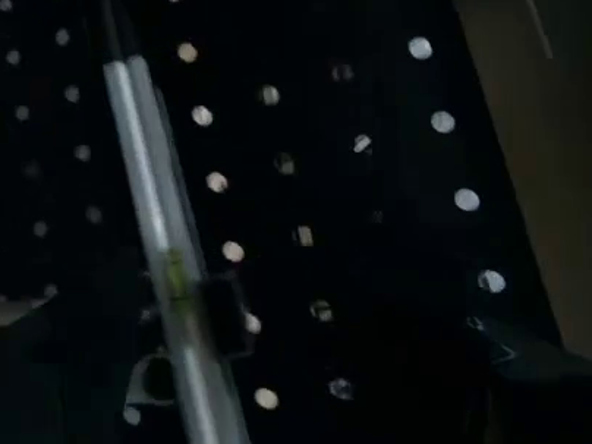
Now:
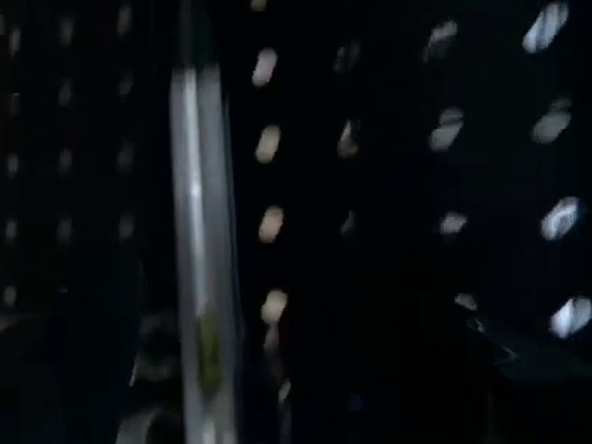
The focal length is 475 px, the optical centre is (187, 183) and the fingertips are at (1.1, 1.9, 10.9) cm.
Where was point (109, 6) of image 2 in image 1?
[48, 34]
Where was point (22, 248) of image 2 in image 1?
[4, 254]
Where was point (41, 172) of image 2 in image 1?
[11, 186]
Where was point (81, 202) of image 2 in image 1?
[52, 205]
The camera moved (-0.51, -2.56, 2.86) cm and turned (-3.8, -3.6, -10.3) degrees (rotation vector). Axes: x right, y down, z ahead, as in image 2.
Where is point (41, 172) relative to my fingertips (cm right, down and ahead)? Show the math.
In image 1: (11, 186)
Lens distortion: small
Corrected for the turn = (11, 186) rotated by (3.8, 3.6, 10.3) degrees = (49, 127)
Shift in y = 127 - 172 = -45 px
Pixels from centre = 127 - 183 = -56 px
Depth = (focal length * move down - pixels from centre * move ahead) / shift = (475 * (-2.56) - (-56) * 2.86) / (-45) = (-1216 - (-160.16)) / (-45) = -1055.84 / (-45) = 23.5 cm
Right of the camera = (x - centre x) * depth / focal length = (41 - 187) * 23.5 / 475 = -7.2 cm
Down from the camera = (y - centre y) * depth / focal length = (172 - 183) * 23.5 / 475 = -0.5 cm
Offset = (right, down, depth) - fingertips = (-7.2, -0.5, 23.5) - (1.1, 1.9, 10.9) = (-8.3, -2.4, 12.6) cm
Between the fingers? no
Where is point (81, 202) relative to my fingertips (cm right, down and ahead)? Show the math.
In image 1: (52, 205)
Lens distortion: small
Corrected for the turn = (52, 205) rotated by (3.8, 3.6, 10.3) degrees = (85, 152)
Shift in y = 152 - 202 = -50 px
Pixels from centre = 152 - 183 = -31 px
Depth = (focal length * move down - pixels from centre * move ahead) / shift = (475 * (-2.56) - (-31) * 2.86) / (-50) = (-1216 - (-88.66)) / (-50) = -1127.34 / (-50) = 22.5 cm
Right of the camera = (x - centre x) * depth / focal length = (81 - 187) * 22.5 / 475 = -5.0 cm
Down from the camera = (y - centre y) * depth / focal length = (202 - 183) * 22.5 / 475 = 0.9 cm
Offset = (right, down, depth) - fingertips = (-5.0, 0.9, 22.5) - (1.1, 1.9, 10.9) = (-6.1, -1.0, 11.6) cm
Between the fingers? no
